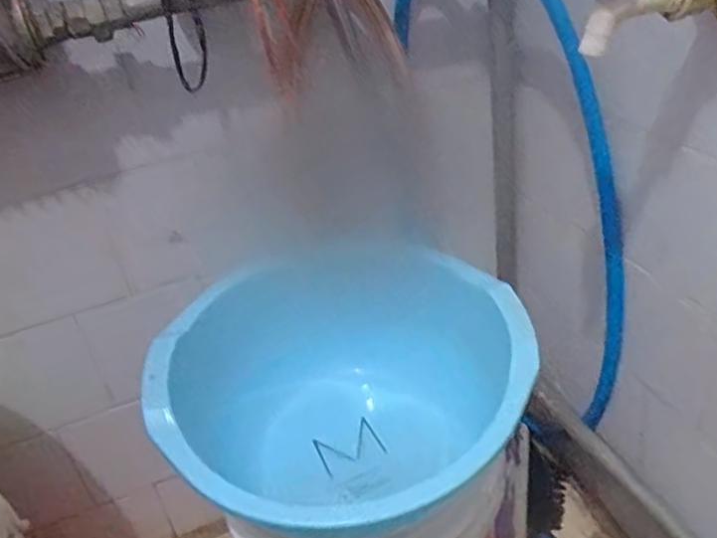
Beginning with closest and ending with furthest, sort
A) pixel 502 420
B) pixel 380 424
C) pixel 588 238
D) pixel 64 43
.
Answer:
pixel 502 420
pixel 64 43
pixel 380 424
pixel 588 238

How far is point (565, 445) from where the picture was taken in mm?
1014

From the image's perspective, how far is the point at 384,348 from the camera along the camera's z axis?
0.748m

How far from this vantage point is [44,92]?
0.617 meters

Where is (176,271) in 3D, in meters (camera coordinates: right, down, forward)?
(-0.222, 0.004, 0.801)

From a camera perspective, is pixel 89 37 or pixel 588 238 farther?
pixel 588 238

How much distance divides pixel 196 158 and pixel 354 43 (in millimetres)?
228

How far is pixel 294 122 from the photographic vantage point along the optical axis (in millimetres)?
766

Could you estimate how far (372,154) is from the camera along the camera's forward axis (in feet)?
2.689

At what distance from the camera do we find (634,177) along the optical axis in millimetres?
635

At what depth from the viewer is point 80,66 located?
2.114 feet

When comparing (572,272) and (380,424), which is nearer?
(380,424)

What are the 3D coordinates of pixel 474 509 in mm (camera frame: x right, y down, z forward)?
(108, 223, 606)

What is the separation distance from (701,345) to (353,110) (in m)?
0.449

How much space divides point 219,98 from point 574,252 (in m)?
0.490

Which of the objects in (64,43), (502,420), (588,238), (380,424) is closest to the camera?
(502,420)

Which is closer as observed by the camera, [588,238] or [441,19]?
[441,19]

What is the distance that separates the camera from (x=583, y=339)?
34.19 inches

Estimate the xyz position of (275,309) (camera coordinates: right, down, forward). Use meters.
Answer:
(-0.091, 0.045, 0.721)

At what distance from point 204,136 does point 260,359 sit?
0.857 feet

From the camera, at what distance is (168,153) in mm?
736

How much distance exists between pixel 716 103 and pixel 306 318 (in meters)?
0.449

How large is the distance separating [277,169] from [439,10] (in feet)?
0.870
